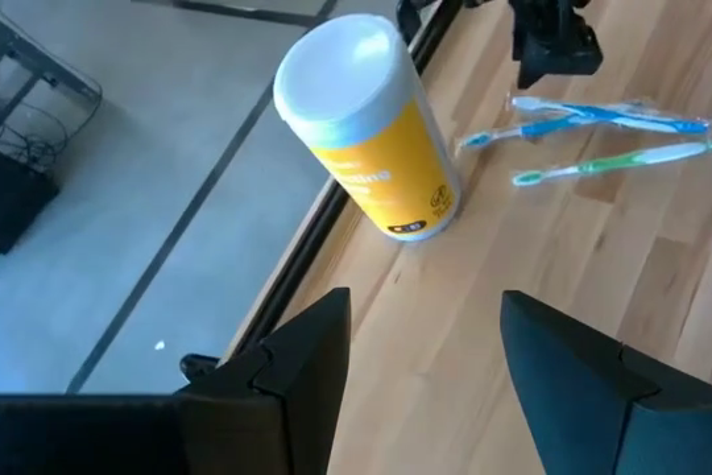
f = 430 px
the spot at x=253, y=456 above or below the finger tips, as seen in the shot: below
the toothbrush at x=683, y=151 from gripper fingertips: 41.6 centimeters
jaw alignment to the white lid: left by 4.4 centimeters, up by 5.4 centimeters
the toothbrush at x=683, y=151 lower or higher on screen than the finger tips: higher
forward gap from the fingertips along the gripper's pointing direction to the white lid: 22.5 centimeters
